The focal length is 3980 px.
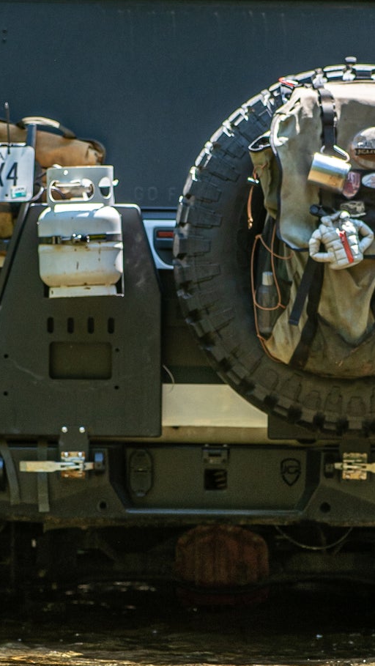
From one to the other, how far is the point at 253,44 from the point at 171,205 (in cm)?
71

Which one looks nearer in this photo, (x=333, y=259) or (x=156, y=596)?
(x=333, y=259)

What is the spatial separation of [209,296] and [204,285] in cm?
4

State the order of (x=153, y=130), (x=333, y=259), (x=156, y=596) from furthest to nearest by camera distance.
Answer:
(x=156, y=596), (x=153, y=130), (x=333, y=259)

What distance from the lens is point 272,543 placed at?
13.7 meters

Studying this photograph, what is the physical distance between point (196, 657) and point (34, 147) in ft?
5.41

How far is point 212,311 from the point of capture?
1135cm

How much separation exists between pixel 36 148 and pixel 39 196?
0.53m

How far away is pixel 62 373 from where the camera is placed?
12006mm

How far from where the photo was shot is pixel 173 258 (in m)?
11.6

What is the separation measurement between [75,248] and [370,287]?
3.51 feet

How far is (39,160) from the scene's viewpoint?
1248 centimetres

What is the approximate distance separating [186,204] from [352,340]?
0.71 meters

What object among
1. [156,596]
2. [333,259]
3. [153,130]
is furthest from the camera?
[156,596]

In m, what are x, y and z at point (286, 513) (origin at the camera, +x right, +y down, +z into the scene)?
(0.30, 0.55, 12.18)

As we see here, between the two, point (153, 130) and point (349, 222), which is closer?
point (349, 222)

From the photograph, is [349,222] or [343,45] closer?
[349,222]

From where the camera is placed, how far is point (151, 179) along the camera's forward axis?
12.8 metres

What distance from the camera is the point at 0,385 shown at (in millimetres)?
11978

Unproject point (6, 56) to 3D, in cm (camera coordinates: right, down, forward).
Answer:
(-59, -91, 1311)

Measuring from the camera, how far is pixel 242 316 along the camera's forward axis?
1133 cm

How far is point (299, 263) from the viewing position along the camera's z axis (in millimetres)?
11004

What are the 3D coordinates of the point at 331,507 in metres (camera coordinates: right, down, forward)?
(0.44, 0.53, 12.12)
